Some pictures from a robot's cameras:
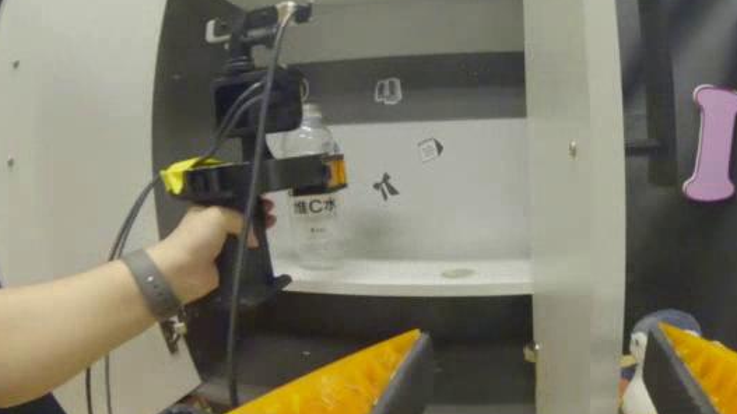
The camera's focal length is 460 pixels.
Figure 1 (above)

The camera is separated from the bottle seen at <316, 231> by 57 cm.
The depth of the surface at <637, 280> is 89 cm.
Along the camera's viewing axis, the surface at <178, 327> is 57 cm out.
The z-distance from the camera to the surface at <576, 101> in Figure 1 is 19 cm.
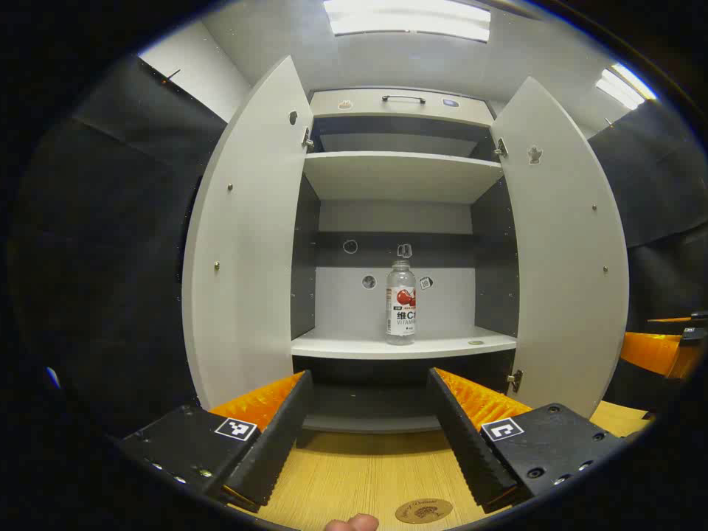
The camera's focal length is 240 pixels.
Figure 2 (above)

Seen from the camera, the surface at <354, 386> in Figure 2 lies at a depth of 60 cm.
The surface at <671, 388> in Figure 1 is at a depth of 10 cm.
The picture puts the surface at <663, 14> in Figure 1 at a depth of 17 cm.
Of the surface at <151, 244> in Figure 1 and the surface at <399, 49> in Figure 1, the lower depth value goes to the surface at <151, 244> in Figure 1.
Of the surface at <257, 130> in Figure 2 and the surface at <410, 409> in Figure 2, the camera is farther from the surface at <410, 409> in Figure 2.
